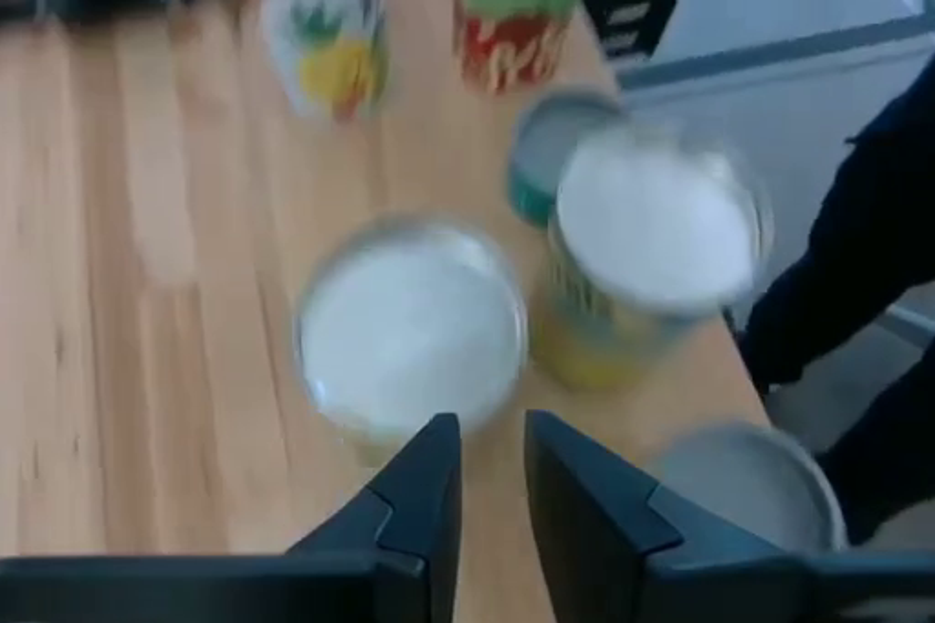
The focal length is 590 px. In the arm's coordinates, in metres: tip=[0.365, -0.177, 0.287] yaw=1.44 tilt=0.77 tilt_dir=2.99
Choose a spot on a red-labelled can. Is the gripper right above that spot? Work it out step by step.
Red-labelled can: pixel (506, 46)
Going straight down, the gripper lands at: (445, 552)
Gap right in the image ≈ 0.026 m
Gap up in the image ≈ 0.223 m
Image right, in the arm's axes = (cos(yaw), sin(yaw)) = (cos(1.44), sin(1.44)) = (0.130, 0.991)
Image up, in the arm's axes = (-sin(yaw), cos(yaw)) = (-0.991, 0.130)
Move = gap right × image right + gap up × image up = 0.026 × (0.130, 0.991) + 0.223 × (-0.991, 0.130) = (-0.218, 0.055) m
Goal = tip + move = (0.365, -0.177) + (-0.218, 0.055) = (0.147, -0.122) m
Length of the move = √((-0.218)² + 0.055²) = 0.225 m
Lined up (within 0.02 m)? 0.225 ≥ 0.02, so no
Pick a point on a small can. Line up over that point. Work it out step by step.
Small can: pixel (632, 285)
Going straight down, the gripper lands at: (445, 552)
Gap right in the image ≈ 0.049 m
Gap up in the image ≈ 0.058 m
Image right, in the arm's axes = (cos(yaw), sin(yaw)) = (cos(1.44), sin(1.44)) = (0.130, 0.991)
Image up, in the arm's axes = (-sin(yaw), cos(yaw)) = (-0.991, 0.130)
Move = gap right × image right + gap up × image up = 0.049 × (0.130, 0.991) + 0.058 × (-0.991, 0.130) = (-0.051, 0.056) m
Goal = tip + move = (0.365, -0.177) + (-0.051, 0.056) = (0.314, -0.121) m
Length of the move = √((-0.051)² + 0.056²) = 0.076 m
Lined up before the move (within 0.02 m)? 0.076 ≥ 0.02, so no
